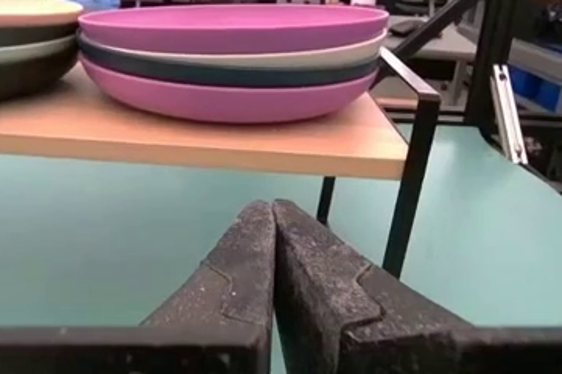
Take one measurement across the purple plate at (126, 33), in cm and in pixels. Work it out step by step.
Real size ≈ 16.5 cm
Edges: (83, 29), (385, 29)
Size in the image = 385 − 83 = 302 px
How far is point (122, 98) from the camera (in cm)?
27.3
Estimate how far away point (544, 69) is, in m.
2.14
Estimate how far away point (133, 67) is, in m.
0.25
